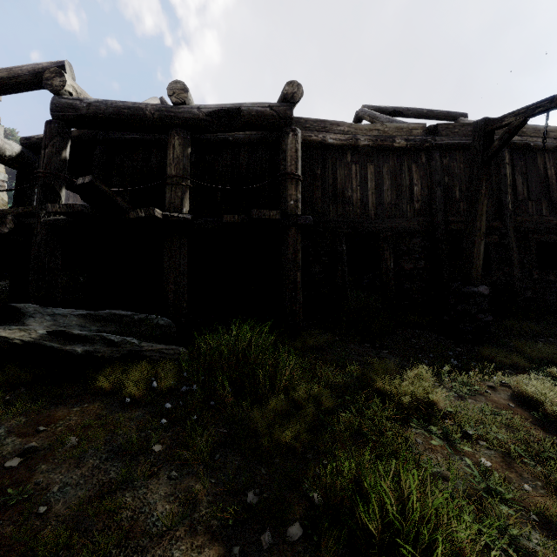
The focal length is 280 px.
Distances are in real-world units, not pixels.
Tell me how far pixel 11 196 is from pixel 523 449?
47.4 m

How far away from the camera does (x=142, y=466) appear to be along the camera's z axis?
2361mm

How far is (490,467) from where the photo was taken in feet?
8.73

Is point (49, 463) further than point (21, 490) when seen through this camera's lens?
Yes

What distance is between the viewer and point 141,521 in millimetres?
1906

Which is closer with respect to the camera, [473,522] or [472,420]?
[473,522]

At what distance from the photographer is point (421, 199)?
8.45 m

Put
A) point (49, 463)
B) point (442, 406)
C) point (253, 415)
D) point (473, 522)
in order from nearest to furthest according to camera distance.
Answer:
point (473, 522)
point (49, 463)
point (253, 415)
point (442, 406)

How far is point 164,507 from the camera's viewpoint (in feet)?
6.61

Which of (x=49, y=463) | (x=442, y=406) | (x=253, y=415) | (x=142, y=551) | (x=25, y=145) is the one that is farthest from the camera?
(x=25, y=145)

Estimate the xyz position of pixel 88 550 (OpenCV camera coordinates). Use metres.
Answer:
(-1.17, 1.67, 1.71)

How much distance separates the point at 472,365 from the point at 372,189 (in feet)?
18.0

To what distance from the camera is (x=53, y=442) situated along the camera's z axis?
2.54m

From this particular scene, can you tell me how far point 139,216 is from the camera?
14.9 feet

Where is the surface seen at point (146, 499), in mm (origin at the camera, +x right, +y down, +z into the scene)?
(-981, 1642, 2072)

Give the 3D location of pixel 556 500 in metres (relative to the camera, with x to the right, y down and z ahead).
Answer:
(2.14, 1.71, 2.14)

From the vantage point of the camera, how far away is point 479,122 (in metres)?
5.87

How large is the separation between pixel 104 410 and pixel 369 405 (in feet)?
9.87

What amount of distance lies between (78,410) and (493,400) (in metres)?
5.28

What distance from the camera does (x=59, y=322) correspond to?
4.30 meters

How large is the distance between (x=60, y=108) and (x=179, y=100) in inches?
84.4

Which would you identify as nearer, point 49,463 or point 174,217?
point 49,463

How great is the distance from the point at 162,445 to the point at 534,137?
1279 centimetres
